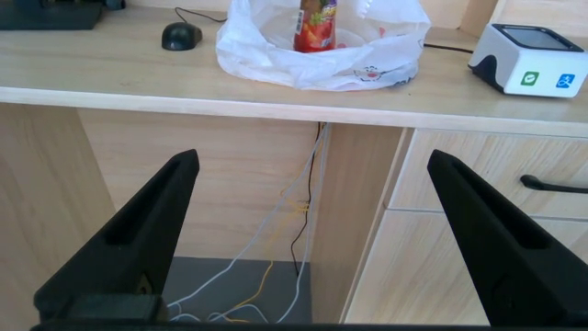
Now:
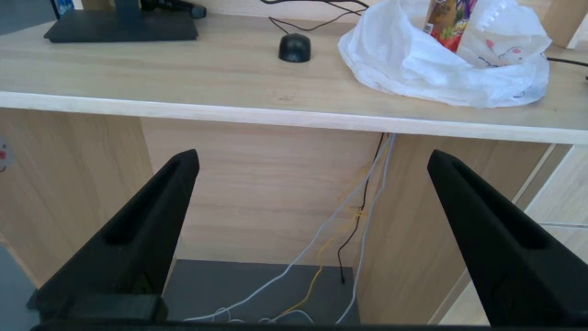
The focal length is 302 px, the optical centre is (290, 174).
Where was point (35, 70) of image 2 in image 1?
out of view
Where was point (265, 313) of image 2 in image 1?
[215, 306]
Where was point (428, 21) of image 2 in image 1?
[300, 7]
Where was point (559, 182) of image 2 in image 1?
[416, 167]
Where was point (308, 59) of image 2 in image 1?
[191, 47]
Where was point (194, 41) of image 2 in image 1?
[89, 31]
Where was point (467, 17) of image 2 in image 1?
[333, 3]
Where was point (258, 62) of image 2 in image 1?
[136, 51]
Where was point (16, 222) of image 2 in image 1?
out of view
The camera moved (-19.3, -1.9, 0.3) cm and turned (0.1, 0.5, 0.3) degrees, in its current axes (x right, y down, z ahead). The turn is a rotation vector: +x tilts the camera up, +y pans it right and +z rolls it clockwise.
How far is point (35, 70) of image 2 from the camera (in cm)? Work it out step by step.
In image 1: out of view, so can't triangulate
Depth by eye ~ 38.8 cm
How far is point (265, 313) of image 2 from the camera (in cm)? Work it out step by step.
In image 1: (215, 306)
Lens distortion: small
With the camera's turn undone = (215, 306) rotated by (-0.1, -0.5, -0.3) degrees = (213, 307)
Disparity in x = 213 - 265 = -52 px
Pixels from centre = 213 - 290 = -77 px
Depth = (focal length * move right - pixels from centre * move ahead) / disparity = (302 * (-19.3) - (-77) * 0.3) / (-52) = (-5828.6 - (-23.1)) / (-52) = -5805.5 / (-52) = 111.6 cm
